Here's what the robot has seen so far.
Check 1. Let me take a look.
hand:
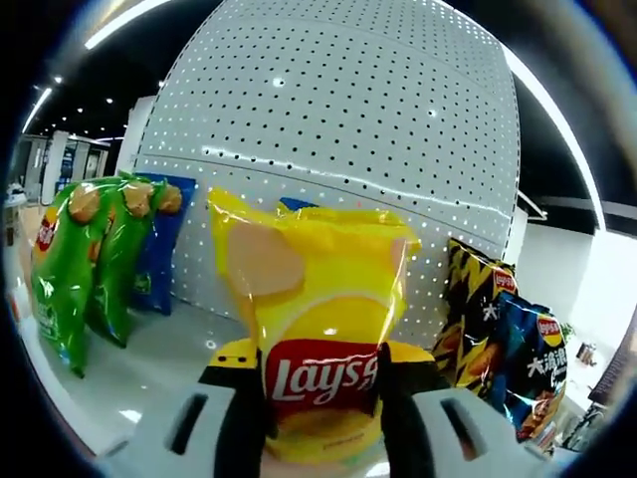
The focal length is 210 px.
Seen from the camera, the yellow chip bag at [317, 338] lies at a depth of 69 mm.
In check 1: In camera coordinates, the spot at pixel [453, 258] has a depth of 270 mm.
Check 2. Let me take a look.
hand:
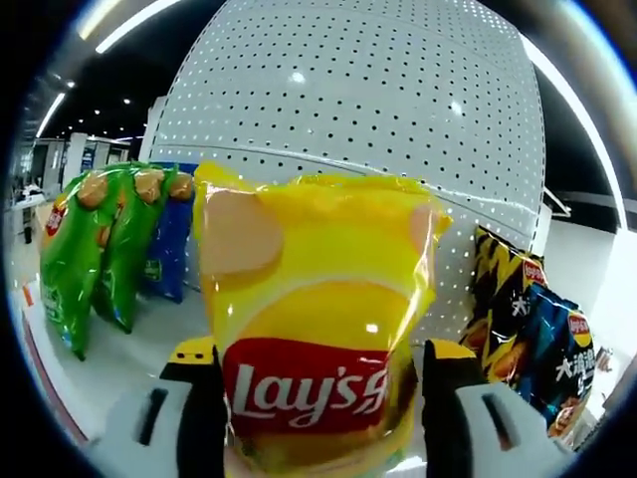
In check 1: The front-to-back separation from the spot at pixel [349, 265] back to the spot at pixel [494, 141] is 188 mm.
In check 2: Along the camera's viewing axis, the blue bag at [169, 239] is 217 mm out.
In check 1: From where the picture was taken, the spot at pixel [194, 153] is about 237 mm away.
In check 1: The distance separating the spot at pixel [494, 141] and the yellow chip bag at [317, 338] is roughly 429 mm.
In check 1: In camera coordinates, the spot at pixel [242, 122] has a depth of 238 mm.
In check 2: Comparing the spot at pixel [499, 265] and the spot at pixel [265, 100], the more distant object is the spot at pixel [265, 100].
